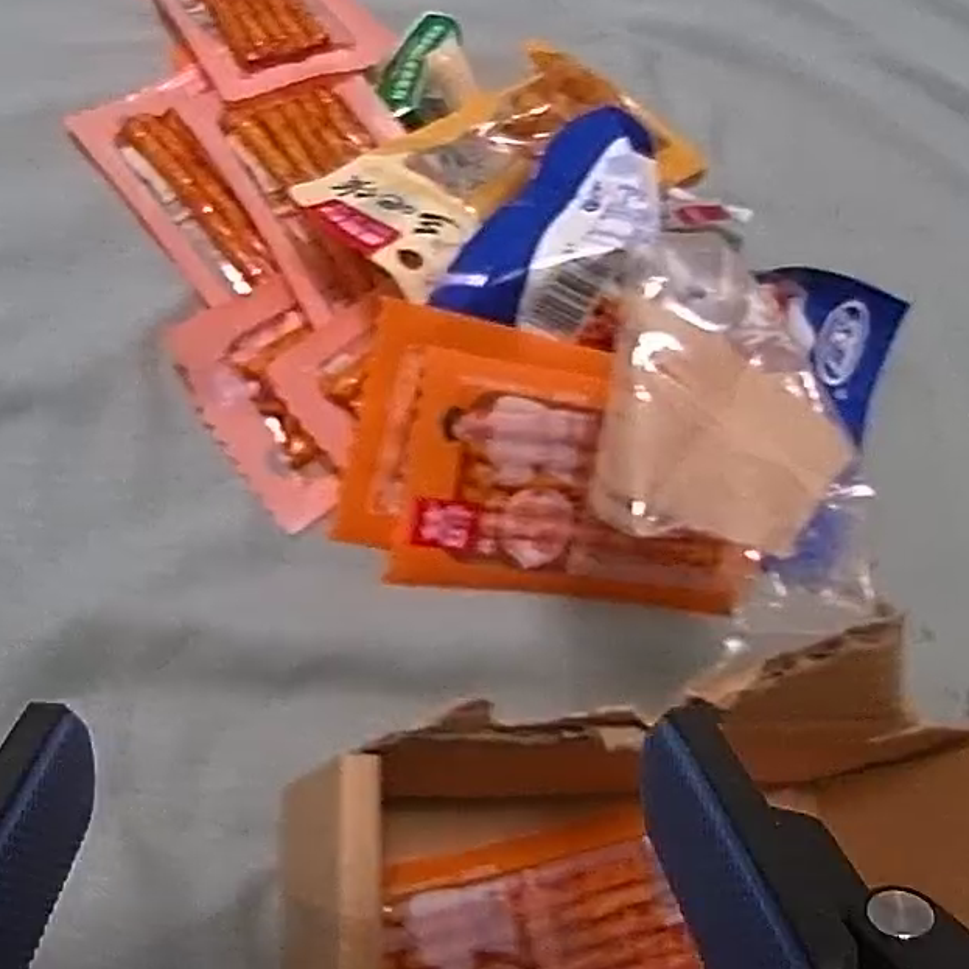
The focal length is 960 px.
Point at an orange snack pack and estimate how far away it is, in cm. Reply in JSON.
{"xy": [540, 944], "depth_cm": 21.4}
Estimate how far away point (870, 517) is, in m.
0.29
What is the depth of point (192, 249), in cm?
27.1
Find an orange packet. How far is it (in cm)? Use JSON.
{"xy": [498, 509], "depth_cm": 25.0}
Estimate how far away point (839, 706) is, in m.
0.18
